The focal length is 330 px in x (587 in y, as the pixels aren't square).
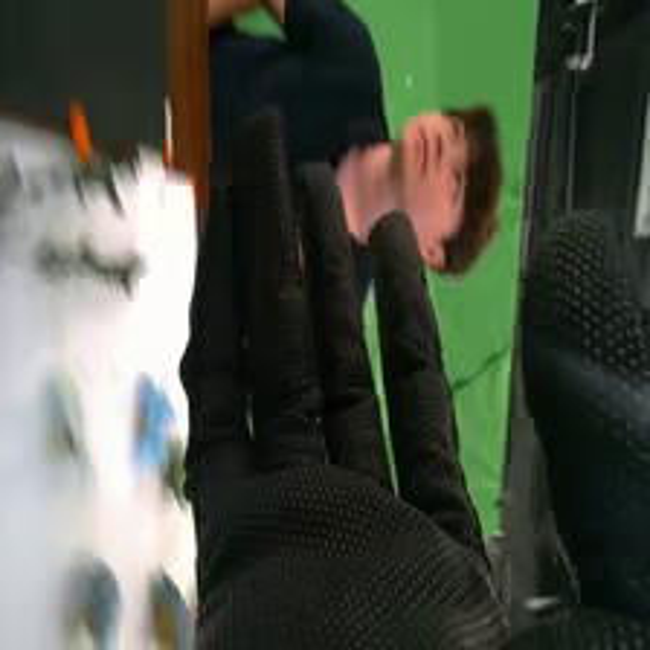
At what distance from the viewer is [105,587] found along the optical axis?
239 millimetres

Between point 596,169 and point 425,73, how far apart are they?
5.775 ft

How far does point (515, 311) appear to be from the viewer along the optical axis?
4.626 ft

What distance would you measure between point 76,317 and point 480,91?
4.796 feet

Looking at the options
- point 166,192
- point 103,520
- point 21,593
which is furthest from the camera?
point 166,192

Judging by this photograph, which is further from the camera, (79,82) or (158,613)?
(158,613)

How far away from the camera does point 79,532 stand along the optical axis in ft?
0.724

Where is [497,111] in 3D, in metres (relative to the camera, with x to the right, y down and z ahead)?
(0.696, -0.488, 1.337)

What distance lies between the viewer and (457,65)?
1.316m

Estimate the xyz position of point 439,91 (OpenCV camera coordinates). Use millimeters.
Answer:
(450, -527, 1319)

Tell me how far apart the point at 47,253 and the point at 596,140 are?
2.969 meters

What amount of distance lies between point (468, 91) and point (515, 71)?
0.198m

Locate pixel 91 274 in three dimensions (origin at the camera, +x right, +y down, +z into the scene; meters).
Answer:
(-0.167, -0.019, 0.229)

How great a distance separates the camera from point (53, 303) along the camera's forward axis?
19.8 cm

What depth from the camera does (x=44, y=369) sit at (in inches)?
7.57

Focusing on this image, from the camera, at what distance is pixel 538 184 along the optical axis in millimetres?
2602

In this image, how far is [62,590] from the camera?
0.207 meters

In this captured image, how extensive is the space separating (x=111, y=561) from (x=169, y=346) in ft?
0.414

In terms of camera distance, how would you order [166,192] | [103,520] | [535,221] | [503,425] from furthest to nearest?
1. [535,221]
2. [503,425]
3. [166,192]
4. [103,520]

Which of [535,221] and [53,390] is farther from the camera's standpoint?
[535,221]

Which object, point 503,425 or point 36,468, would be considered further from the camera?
point 503,425

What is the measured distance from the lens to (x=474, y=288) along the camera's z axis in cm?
139.9

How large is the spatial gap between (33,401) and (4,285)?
0.040 metres
